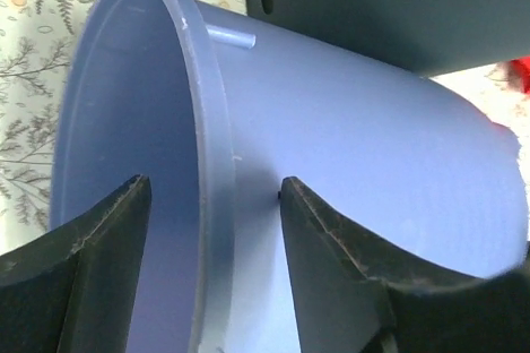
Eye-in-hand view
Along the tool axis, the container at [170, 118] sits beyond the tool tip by 0.095 meters.
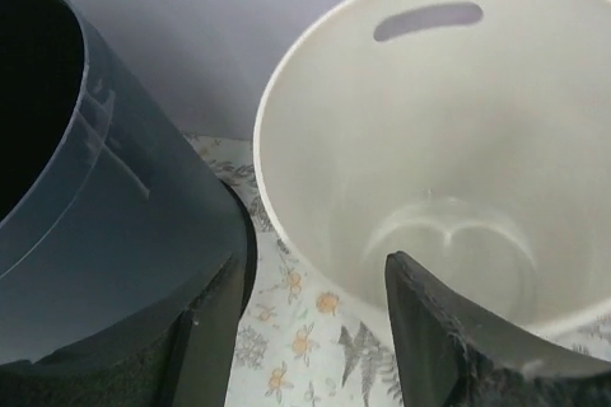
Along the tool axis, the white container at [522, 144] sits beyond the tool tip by 0.171 meters.
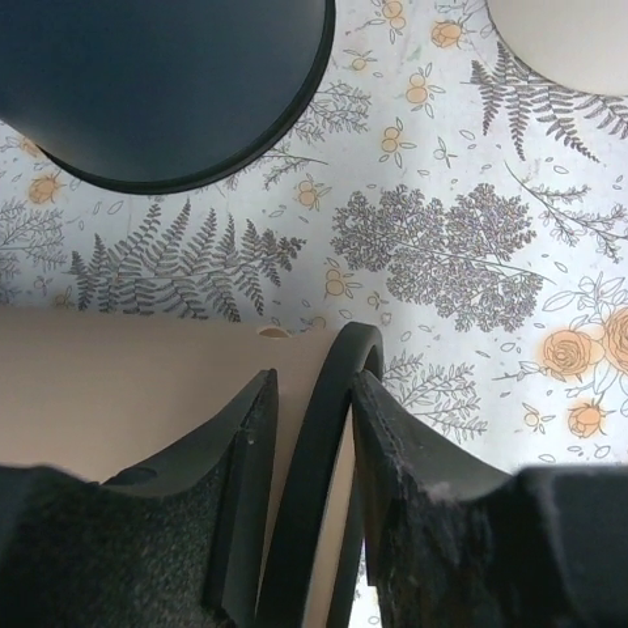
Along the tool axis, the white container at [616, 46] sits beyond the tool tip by 0.195 meters.
